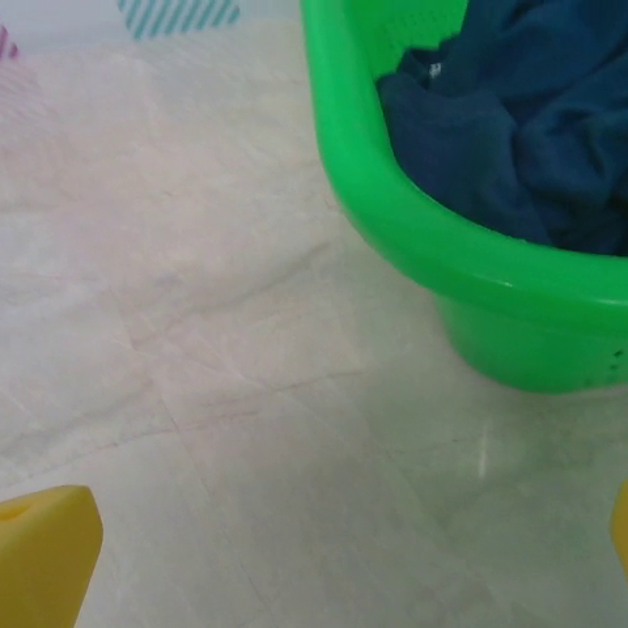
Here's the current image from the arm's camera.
Q1. Find a navy cloth. Give the pixel, then the depth in centimeters.
A1. (548, 130), 19 centimetres

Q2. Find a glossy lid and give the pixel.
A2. Glossy lid not found.

